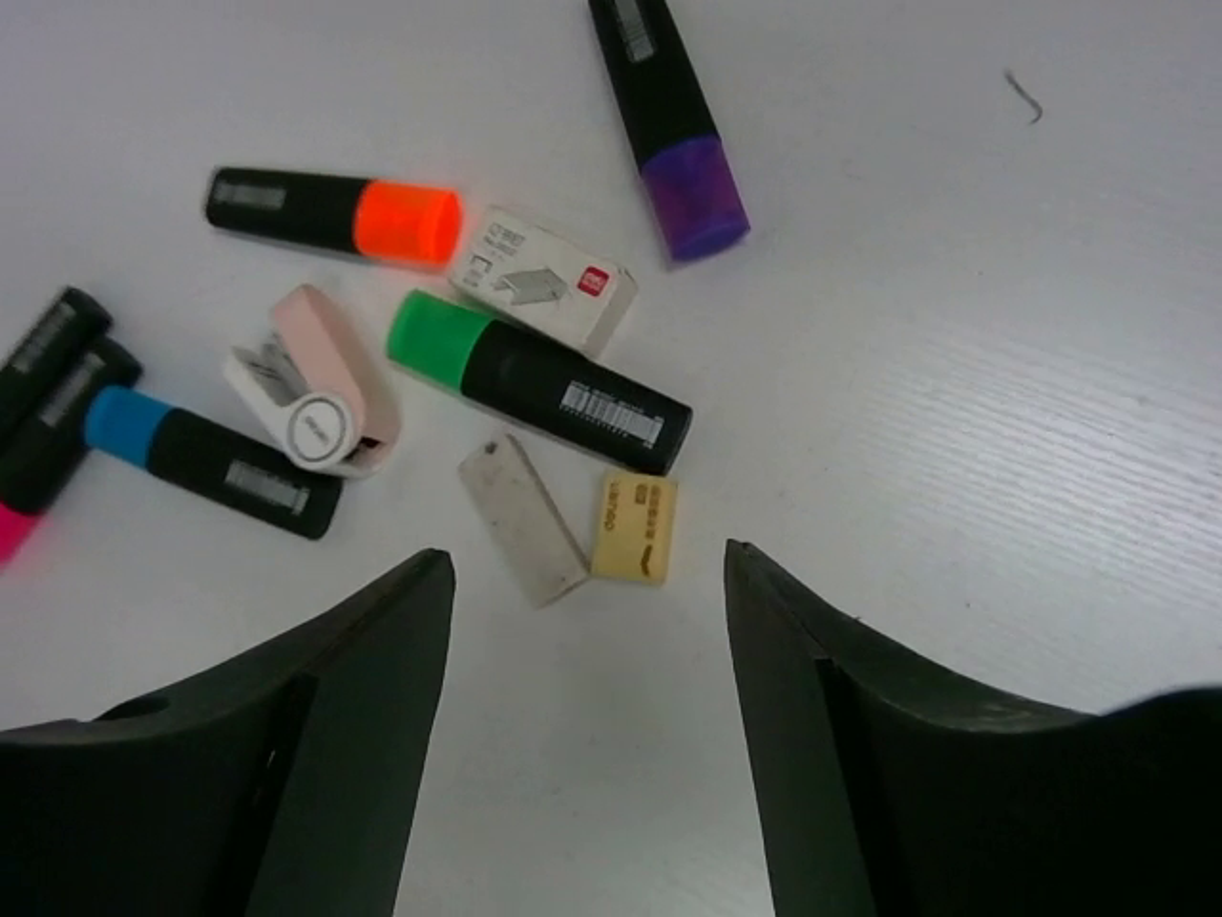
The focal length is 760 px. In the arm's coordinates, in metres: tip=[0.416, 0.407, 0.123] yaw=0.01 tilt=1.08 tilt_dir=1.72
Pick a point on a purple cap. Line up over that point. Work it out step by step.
Purple cap: at (690, 180)
Where the gripper would land: (663, 576)
Offset right in the image: about 0.013 m
Offset up in the image: about 0.119 m
Image right, in the arm's axes = (cos(yaw), sin(yaw)) = (cos(0.01), sin(0.01)) = (1.000, 0.010)
Image up, in the arm's axes = (-sin(yaw), cos(yaw)) = (-0.010, 1.000)
Move = offset right * image right + offset up * image up = 0.013 * (1.000, 0.010) + 0.119 * (-0.010, 1.000) = (0.012, 0.119) m
Target = tip + move = (0.416, 0.407) + (0.012, 0.119) = (0.428, 0.526) m
Length of the move = sqrt(0.012^2 + 0.119^2) = 0.120 m
Lined up before moving (within 0.02 m)? 0.120 >= 0.02, so no
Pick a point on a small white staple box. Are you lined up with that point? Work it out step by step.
Small white staple box: at (569, 295)
Where the gripper would land: (663, 576)
Offset right in the image: about -0.026 m
Offset up in the image: about 0.087 m
Image right, in the arm's axes = (cos(yaw), sin(yaw)) = (cos(0.01), sin(0.01)) = (1.000, 0.010)
Image up, in the arm's axes = (-sin(yaw), cos(yaw)) = (-0.010, 1.000)
Move = offset right * image right + offset up * image up = -0.026 * (1.000, 0.010) + 0.087 * (-0.010, 1.000) = (-0.027, 0.087) m
Target = tip + move = (0.416, 0.407) + (-0.027, 0.087) = (0.389, 0.494) m
Length of the move = sqrt((-0.027)^2 + 0.087^2) = 0.091 m
Lined up (within 0.02 m)? 0.091 >= 0.02, so no
